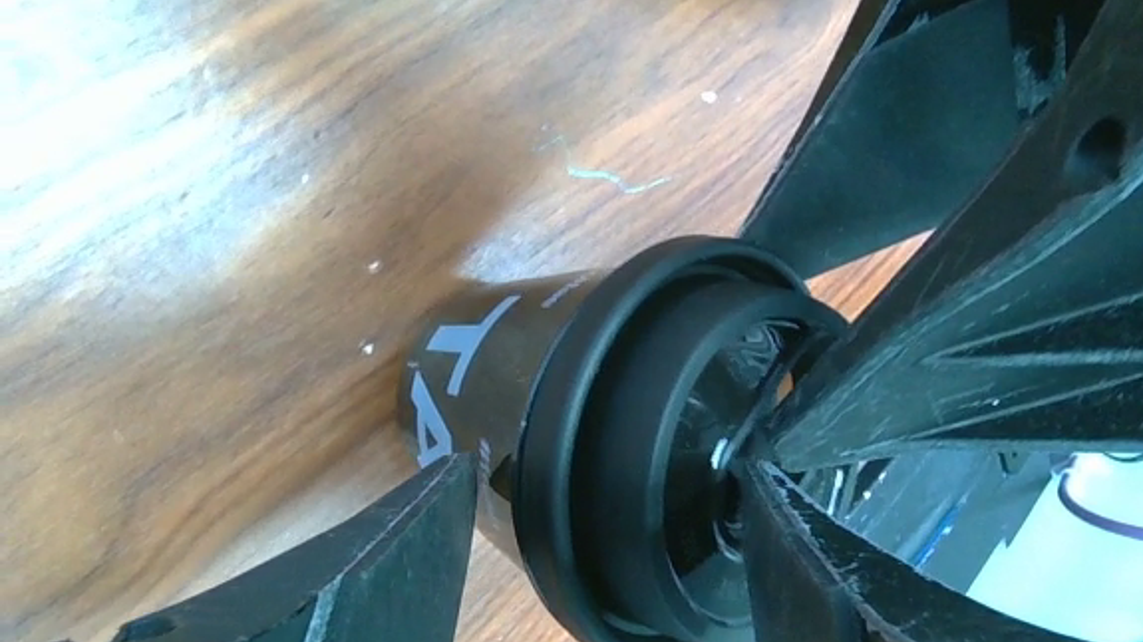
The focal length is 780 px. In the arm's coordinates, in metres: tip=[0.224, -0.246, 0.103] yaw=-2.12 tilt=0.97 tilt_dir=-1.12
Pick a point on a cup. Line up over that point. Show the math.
Cup: at (497, 362)
Spot straight below the gripper: (606, 476)
Error right in the image ≈ -0.010 m
Error up in the image ≈ 0.021 m
Image right, in the arm's axes = (cos(yaw), sin(yaw)) = (cos(-2.12), sin(-2.12)) = (-0.522, -0.853)
Image up, in the arm's axes = (-sin(yaw), cos(yaw)) = (0.853, -0.522)
Move = error right × image right + error up × image up = -0.010 × (-0.522, -0.853) + 0.021 × (0.853, -0.522) = (0.023, -0.002) m
New position = tip + move = (0.224, -0.246) + (0.023, -0.002) = (0.247, -0.248) m
Distance to move = √(0.023² + (-0.002)²) = 0.023 m
Lined up to begin with (within 0.02 m)? 0.023 ≥ 0.02, so no
